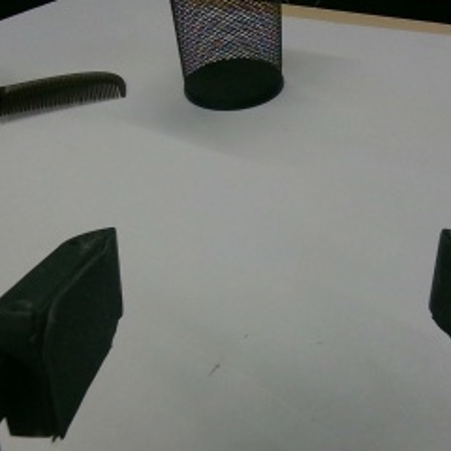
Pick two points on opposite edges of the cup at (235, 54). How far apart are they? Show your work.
Physical size ≈ 7.6 cm
Endpoints: (178, 56), (280, 53)
Size in the image = √((280 - 178)² + (56 - 53)²) = 102 px
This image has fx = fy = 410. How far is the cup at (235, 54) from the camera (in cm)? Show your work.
Depth = focal length · physical size / size in the image = 410 · 7.6 / 102 = 30.5 cm
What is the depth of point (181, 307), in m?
0.189
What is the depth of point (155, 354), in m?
0.173
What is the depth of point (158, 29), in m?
0.458
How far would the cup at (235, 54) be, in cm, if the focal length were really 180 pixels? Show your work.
Depth = focal length · physical size / size in the image = 180 · 7.6 / 102 = 13.4 cm
